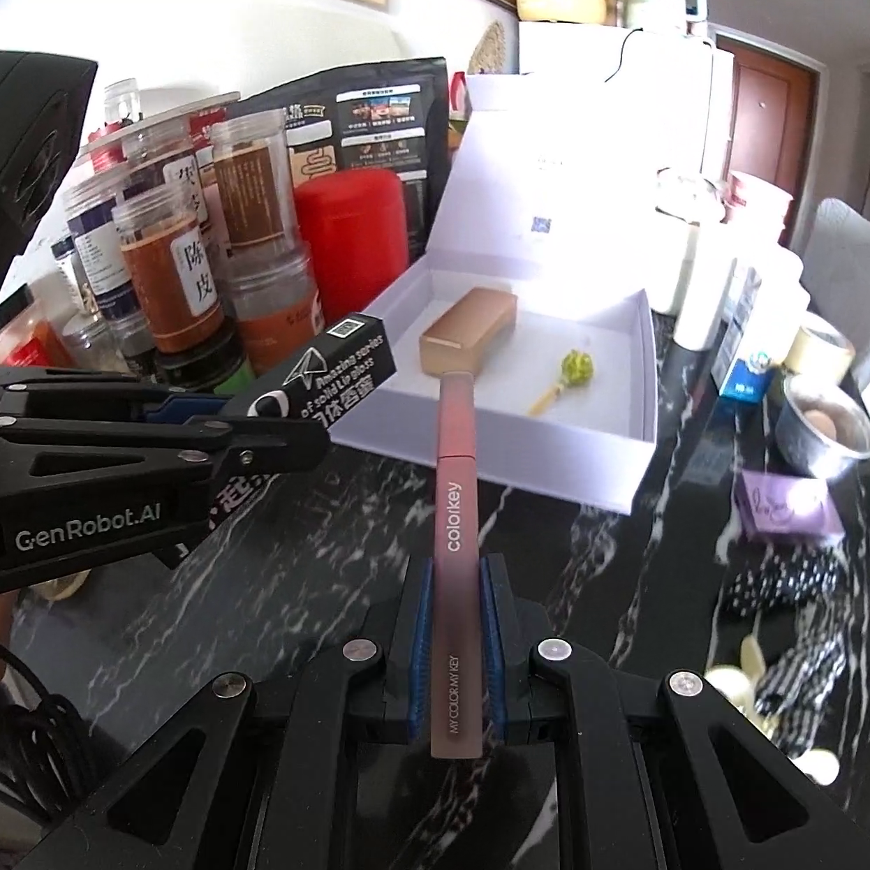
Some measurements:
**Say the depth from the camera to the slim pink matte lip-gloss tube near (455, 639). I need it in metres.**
approximately 0.109 m

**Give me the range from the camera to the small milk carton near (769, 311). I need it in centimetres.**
approximately 26.7 cm

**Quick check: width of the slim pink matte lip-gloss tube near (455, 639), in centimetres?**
approximately 1.3 cm

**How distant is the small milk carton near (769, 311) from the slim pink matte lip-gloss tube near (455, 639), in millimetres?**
approximately 342 mm

